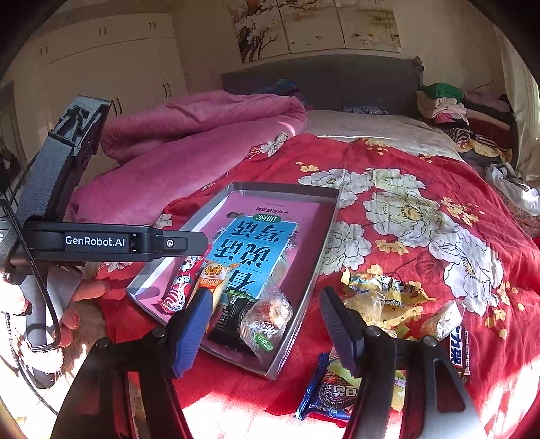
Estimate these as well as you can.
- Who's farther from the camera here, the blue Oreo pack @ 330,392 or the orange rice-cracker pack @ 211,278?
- The orange rice-cracker pack.
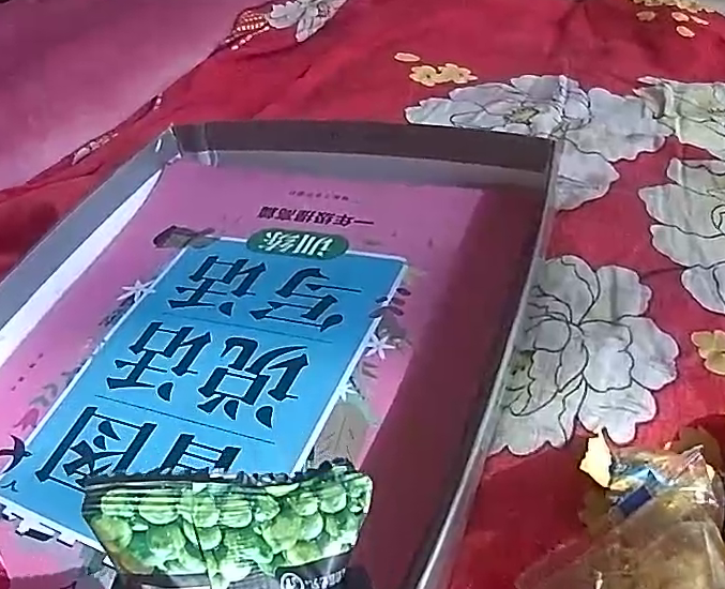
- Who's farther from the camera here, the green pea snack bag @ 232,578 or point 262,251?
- Point 262,251.
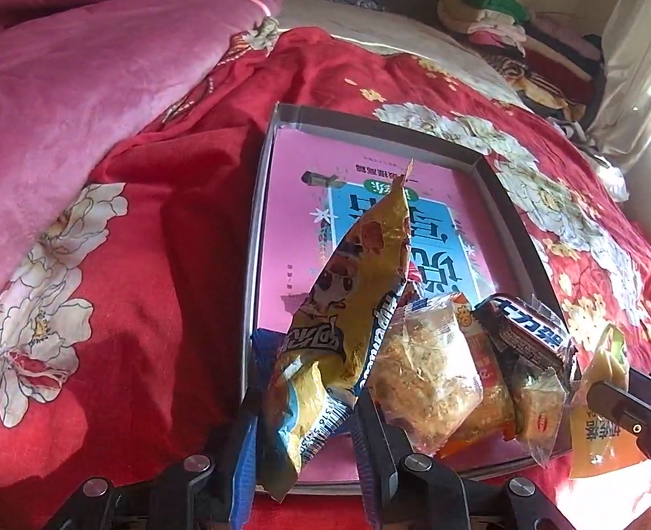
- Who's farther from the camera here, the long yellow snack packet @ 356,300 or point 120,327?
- Point 120,327.
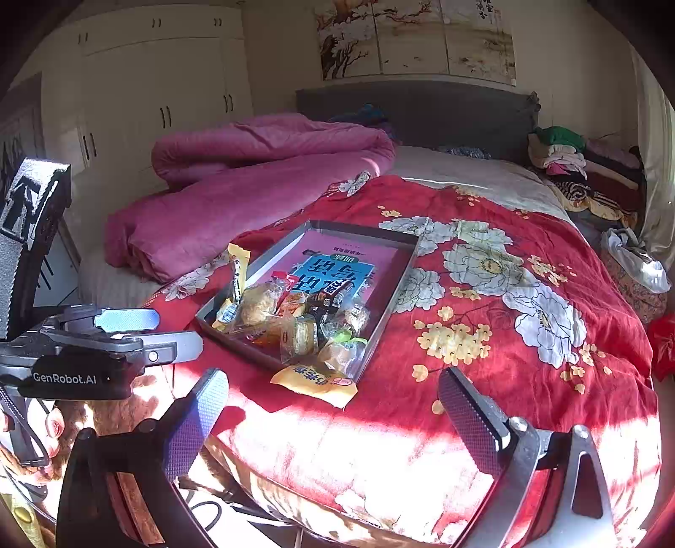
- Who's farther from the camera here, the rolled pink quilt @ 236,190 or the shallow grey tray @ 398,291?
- The rolled pink quilt.
